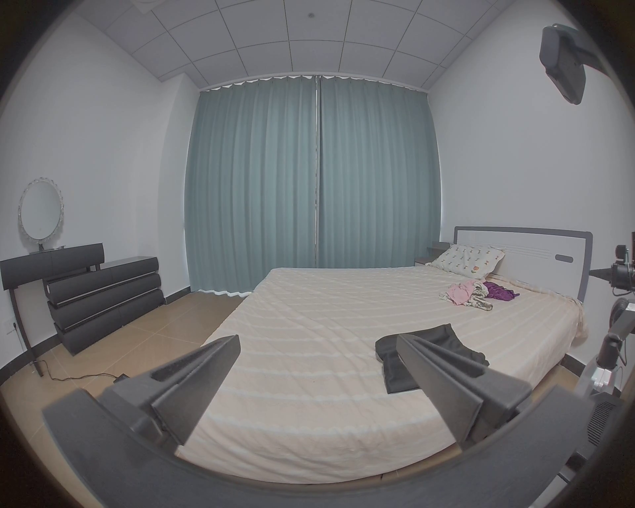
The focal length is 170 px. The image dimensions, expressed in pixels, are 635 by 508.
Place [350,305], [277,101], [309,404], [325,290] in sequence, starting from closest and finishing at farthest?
[309,404]
[350,305]
[325,290]
[277,101]

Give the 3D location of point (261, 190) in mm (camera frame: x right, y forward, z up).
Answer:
(-625, 1856, 738)

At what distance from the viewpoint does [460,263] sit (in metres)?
1.300

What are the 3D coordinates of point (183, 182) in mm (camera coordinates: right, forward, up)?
(-1672, 1738, 908)

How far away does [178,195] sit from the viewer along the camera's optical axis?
5.492ft

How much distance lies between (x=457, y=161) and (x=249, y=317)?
8.164 feet

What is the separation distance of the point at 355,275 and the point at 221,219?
1.648 meters

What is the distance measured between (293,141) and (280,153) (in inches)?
8.27

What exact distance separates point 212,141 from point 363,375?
8.612 feet

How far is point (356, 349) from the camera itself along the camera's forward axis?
19.00 inches

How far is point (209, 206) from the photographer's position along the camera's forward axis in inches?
72.86

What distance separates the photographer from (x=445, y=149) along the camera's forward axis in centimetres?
164.2

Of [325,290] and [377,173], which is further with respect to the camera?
[377,173]

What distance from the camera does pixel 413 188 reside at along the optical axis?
1889 mm

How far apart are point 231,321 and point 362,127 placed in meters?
2.353

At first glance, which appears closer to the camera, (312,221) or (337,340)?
(337,340)

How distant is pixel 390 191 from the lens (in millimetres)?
1889

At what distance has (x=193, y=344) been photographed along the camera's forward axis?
978 millimetres

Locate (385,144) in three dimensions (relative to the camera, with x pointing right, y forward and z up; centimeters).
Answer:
(85.3, 180.7, 135.3)

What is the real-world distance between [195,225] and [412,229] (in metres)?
2.713

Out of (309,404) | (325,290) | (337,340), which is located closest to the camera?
(309,404)

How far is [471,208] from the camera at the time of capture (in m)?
1.394

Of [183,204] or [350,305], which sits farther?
[183,204]
